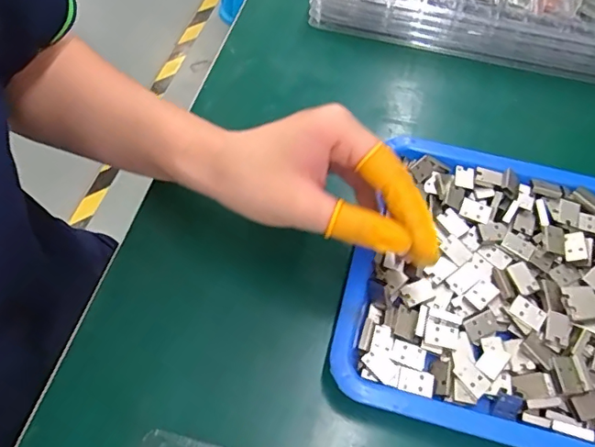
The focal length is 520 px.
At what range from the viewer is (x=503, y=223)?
0.317 m

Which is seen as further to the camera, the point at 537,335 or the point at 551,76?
the point at 551,76

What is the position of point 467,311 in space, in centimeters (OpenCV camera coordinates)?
(9.5, 4.9, 29.5)

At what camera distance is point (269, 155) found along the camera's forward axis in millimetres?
261

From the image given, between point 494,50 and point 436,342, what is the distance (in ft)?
0.846

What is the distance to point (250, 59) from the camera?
0.418 m

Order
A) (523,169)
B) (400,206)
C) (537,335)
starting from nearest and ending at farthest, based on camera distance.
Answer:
(400,206)
(537,335)
(523,169)

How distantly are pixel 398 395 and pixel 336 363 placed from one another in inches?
1.32

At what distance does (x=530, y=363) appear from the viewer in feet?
0.923

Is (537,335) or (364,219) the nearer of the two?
(364,219)

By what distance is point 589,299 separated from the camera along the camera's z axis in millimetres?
294

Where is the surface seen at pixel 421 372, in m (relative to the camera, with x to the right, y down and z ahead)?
(0.066, 0.079, 0.284)

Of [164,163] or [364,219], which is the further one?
[164,163]

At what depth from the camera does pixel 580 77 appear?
1.352 ft

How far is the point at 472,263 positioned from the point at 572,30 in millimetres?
222

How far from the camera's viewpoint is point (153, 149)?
11.58 inches

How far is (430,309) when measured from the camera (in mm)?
295

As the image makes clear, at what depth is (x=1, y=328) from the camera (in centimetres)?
26.2

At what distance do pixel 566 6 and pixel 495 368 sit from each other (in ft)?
0.985

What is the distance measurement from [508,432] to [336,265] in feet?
0.416

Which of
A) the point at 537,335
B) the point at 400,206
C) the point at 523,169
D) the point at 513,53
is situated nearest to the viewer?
the point at 400,206

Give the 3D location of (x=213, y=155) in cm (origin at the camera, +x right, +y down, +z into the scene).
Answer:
(-4.5, -3.7, 27.7)

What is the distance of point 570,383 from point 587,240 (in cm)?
8.7
